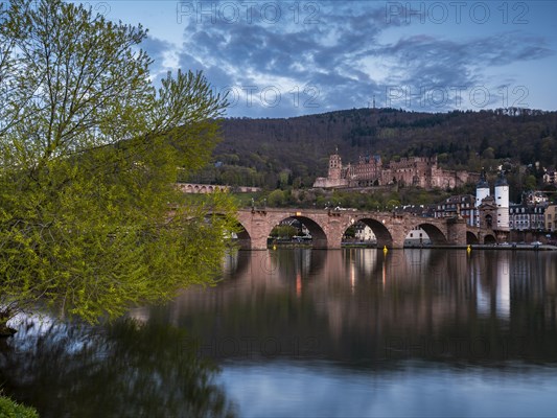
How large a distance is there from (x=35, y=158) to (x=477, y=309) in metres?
17.7

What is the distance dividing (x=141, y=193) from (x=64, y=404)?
4.17 meters

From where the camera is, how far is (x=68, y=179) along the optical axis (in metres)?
11.1

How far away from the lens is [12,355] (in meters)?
13.8

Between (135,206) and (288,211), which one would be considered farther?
(288,211)

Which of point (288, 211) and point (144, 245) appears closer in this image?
point (144, 245)

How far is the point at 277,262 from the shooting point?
54.2 meters

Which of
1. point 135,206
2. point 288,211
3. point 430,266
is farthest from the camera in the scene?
point 288,211

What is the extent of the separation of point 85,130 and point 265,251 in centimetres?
6315

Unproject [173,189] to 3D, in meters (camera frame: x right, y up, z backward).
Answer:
(-2.40, 0.44, -13.59)

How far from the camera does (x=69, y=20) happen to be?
39.6 ft

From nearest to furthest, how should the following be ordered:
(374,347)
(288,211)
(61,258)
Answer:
1. (61,258)
2. (374,347)
3. (288,211)

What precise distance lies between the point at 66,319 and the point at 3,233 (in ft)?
30.2

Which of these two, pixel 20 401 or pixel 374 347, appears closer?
pixel 20 401

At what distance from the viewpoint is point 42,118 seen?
1193 cm

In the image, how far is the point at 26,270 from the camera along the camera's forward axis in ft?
33.6

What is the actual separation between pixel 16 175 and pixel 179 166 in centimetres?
369

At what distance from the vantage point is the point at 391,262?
55.9m

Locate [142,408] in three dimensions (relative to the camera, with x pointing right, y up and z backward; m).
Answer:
(-2.45, -3.59, -10.69)

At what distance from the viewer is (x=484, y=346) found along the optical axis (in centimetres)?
1592

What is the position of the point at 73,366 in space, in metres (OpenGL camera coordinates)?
(-4.54, -3.48, -13.13)

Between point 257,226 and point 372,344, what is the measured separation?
59155mm

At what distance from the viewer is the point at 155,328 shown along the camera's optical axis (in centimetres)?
1780
